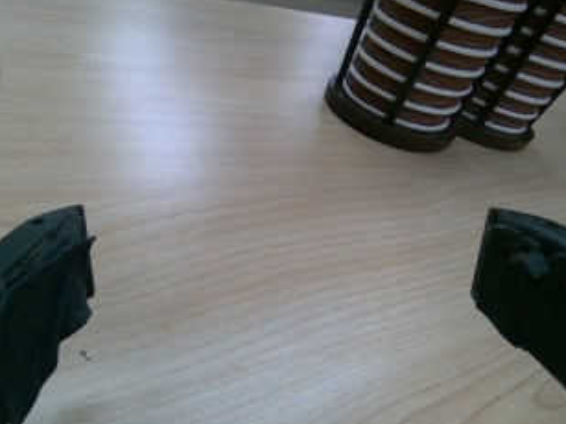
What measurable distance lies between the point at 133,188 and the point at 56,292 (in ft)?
0.368

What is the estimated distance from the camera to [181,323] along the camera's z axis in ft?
0.444

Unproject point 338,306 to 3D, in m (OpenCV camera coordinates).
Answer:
(0.022, 0.039, 0.165)

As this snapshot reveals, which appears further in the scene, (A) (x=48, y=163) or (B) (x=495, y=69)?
(B) (x=495, y=69)

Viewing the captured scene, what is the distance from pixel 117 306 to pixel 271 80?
0.238m

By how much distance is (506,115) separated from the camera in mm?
336

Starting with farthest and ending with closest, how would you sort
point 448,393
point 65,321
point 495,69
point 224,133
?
1. point 495,69
2. point 224,133
3. point 448,393
4. point 65,321

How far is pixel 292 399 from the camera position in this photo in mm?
129

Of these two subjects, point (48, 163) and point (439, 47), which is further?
point (439, 47)

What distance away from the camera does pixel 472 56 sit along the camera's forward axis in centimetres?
26.1

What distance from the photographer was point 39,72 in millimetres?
226

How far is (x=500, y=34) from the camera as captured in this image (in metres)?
0.257

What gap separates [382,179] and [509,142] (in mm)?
159

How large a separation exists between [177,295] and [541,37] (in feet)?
1.009

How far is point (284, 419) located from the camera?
4.85 inches

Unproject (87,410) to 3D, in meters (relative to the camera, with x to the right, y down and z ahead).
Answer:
(-0.055, 0.056, 0.106)

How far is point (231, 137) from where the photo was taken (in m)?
0.237

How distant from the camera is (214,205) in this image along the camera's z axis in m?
0.187

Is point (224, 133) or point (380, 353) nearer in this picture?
point (380, 353)

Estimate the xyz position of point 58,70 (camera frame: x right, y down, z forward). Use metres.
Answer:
(-0.140, -0.088, 0.233)

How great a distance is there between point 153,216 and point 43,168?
5.6 cm

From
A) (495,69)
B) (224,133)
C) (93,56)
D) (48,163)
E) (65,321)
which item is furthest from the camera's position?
(495,69)

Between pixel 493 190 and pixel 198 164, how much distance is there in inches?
8.12
